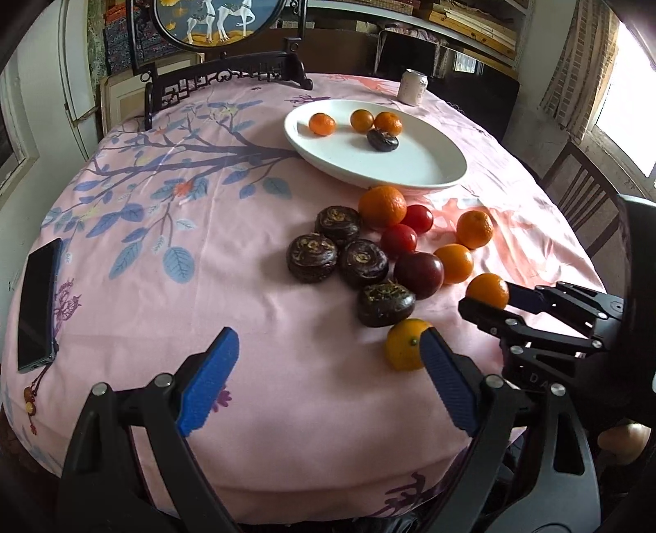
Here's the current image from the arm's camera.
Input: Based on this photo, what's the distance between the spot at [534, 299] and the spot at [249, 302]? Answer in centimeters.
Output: 21.7 cm
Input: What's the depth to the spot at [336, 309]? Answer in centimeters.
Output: 18.2 cm
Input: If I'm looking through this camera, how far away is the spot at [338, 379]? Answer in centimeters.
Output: 14.9 cm
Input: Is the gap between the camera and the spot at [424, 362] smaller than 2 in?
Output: no
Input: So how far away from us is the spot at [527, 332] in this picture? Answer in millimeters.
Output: 105 mm
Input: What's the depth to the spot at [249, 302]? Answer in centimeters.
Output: 17.7 cm
